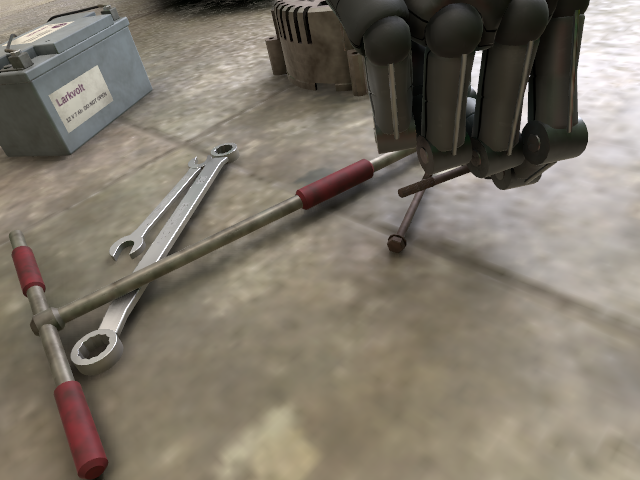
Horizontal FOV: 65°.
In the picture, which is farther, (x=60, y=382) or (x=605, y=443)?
(x=60, y=382)

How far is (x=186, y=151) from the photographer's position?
1.379 ft

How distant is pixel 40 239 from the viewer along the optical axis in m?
0.350

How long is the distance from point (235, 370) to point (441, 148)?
13.3cm

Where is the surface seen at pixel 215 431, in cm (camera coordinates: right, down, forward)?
(-4.2, 7.8, 20.4)

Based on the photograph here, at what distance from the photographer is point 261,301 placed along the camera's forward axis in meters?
0.259

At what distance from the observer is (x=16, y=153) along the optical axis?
1.559 ft

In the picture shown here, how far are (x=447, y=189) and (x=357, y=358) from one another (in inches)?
5.34

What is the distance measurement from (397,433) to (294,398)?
45mm

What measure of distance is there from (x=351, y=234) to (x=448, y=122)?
104mm

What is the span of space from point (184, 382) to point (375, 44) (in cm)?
16.3

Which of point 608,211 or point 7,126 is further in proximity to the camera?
point 7,126

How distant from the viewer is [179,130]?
0.459 m

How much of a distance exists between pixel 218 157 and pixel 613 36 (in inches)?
14.29

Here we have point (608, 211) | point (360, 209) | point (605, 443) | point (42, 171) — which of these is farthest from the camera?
point (42, 171)

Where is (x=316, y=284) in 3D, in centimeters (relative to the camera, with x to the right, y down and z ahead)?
(-0.2, 2.3, 26.2)

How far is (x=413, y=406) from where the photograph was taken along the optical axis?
19.6 cm

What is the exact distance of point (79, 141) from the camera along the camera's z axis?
18.36 inches

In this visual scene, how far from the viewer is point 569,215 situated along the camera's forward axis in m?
0.268

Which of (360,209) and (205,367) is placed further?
(360,209)

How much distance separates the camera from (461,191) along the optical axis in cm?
30.3

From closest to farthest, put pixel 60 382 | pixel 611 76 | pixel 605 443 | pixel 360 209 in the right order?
pixel 605 443, pixel 60 382, pixel 360 209, pixel 611 76

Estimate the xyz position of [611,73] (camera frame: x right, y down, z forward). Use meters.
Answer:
(0.226, -0.129, 0.390)
